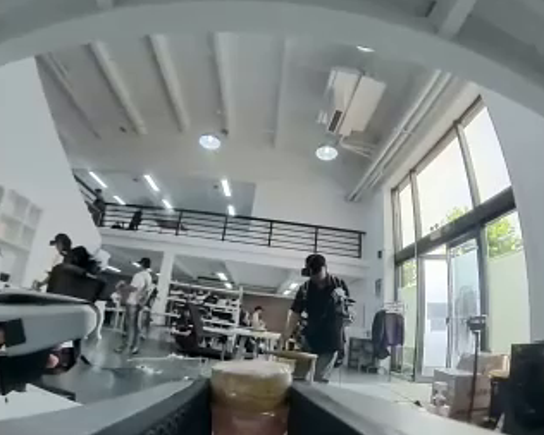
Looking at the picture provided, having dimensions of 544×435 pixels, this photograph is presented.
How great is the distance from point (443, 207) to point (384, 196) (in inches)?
84.50

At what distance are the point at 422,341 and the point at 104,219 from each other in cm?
862.5

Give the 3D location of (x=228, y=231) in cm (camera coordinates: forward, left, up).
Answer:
(708.8, 121.4, -37.5)

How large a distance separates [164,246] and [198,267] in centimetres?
117.6

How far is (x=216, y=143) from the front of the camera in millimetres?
6336

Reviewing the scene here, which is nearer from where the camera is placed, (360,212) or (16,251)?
(16,251)

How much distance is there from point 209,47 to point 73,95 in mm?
4256

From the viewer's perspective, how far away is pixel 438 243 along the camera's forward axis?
4453mm

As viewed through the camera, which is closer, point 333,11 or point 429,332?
point 333,11

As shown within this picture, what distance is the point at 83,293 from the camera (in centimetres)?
143.8

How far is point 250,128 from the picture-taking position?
731.0 centimetres

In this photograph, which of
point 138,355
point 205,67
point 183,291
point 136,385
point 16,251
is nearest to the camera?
point 136,385

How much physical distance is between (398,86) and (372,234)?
3.77m

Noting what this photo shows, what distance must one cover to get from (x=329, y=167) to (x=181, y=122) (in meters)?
4.59

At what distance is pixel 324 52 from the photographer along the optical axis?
193.54 inches

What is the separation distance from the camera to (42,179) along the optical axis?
3.01 metres

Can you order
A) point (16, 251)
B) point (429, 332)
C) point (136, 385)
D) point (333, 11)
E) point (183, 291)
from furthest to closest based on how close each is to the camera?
point (183, 291), point (429, 332), point (16, 251), point (136, 385), point (333, 11)

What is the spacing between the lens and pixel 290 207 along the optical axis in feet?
24.27

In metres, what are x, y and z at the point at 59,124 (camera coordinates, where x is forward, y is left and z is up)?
(6.912, 6.950, 3.288)

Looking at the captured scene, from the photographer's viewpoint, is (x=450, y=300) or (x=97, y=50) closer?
(x=450, y=300)

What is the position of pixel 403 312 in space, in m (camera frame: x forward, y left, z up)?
(5.106, -2.889, -1.993)

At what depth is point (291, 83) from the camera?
5.80 meters

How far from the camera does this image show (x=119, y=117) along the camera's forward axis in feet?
22.93
